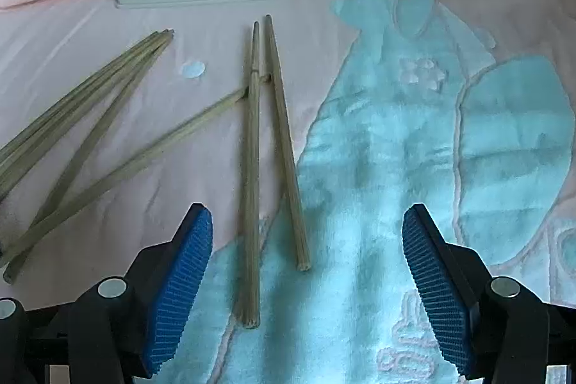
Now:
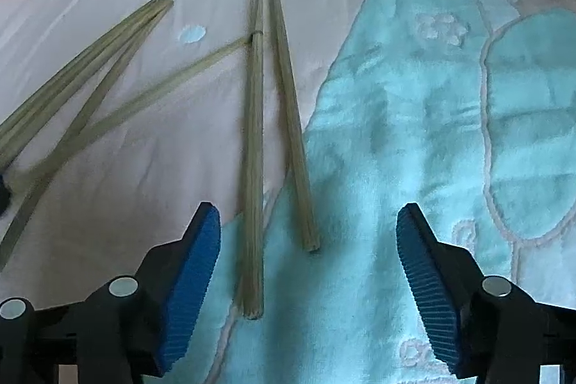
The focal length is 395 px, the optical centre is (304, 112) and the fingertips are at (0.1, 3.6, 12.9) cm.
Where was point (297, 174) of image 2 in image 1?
[291, 202]
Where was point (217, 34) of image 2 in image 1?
[216, 70]
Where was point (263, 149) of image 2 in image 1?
[259, 180]
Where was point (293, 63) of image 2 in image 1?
[287, 101]
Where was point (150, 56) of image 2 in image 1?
[154, 88]
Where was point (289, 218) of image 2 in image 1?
[282, 241]
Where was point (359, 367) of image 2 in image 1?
[343, 369]
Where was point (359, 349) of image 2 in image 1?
[342, 354]
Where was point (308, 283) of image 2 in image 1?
[300, 297]
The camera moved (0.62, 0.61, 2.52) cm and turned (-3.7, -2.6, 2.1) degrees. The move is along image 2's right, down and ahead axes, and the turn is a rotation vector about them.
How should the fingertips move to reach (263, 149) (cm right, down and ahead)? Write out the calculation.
Same point in image 1: (259, 180)
Lens distortion: small
With the camera's turn undone = (259, 180) rotated by (3.7, 2.6, -2.1) degrees = (279, 155)
Shift in x = 279 - 263 = 16 px
Pixels from centre = 279 - 304 = -25 px
Depth = (focal length × move right - pixels from centre × move ahead) / shift = (395 × 0.62 - (-25) × 2.52) / 16 = (244.9 - (-63)) / 16 = 307.9 / 16 = 19.2 cm
Right of the camera = (x - centre x) × depth / focal length = (263 - 304) × 19.2 / 395 = -2.0 cm
Down from the camera = (y - centre y) × depth / focal length = (149 - 112) × 19.2 / 395 = 1.8 cm
From the fingertips = (right, down, depth) - fingertips = (-2.0, 1.8, 19.2) - (0.1, 3.6, 12.9) = (-2.1, -1.8, 6.3) cm
Between the fingers? no
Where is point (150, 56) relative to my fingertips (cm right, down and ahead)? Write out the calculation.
Same point in image 1: (154, 88)
Lens distortion: small
With the camera's turn undone = (154, 88) rotated by (3.7, 2.6, -2.1) degrees = (172, 68)
Shift in x = 172 - 150 = 22 px
Pixels from centre = 172 - 304 = -132 px
Depth = (focal length × move right - pixels from centre × move ahead) / shift = (395 × 0.62 - (-132) × 2.52) / 22 = (244.9 - (-332.64)) / 22 = 577.54 / 22 = 26.3 cm
Right of the camera ≈ -10.9 cm
Down from the camera ≈ -3.9 cm
From the fingertips = (right, down, depth) - fingertips = (-10.9, -3.9, 26.3) - (0.1, 3.6, 12.9) = (-11.0, -7.5, 13.4) cm
Between the fingers? no
